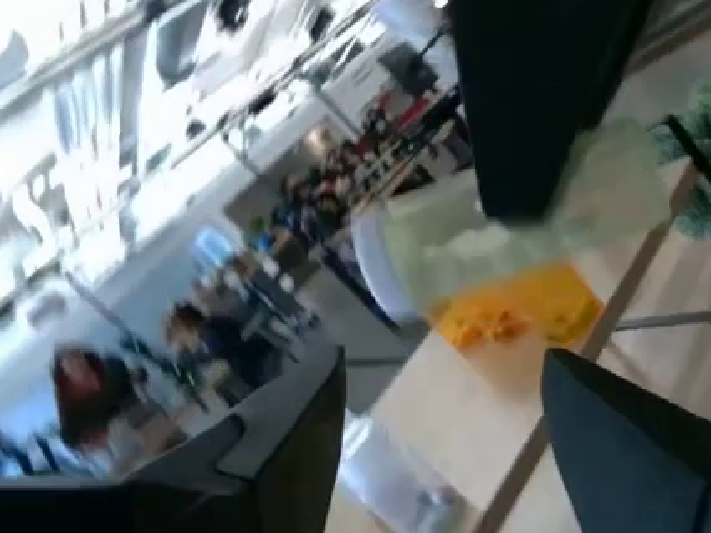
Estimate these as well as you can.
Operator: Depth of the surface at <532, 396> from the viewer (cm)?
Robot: Roughly 27.7 cm from the viewpoint.
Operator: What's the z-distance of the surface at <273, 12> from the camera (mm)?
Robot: The depth is 4140 mm.
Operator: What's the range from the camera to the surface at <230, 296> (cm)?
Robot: Roughly 422.9 cm from the viewpoint.
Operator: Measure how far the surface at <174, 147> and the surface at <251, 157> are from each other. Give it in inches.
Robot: Close to 22.5 in.
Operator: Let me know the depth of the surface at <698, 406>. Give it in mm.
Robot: Looks like 370 mm.
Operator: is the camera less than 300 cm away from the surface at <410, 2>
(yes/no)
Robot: No.
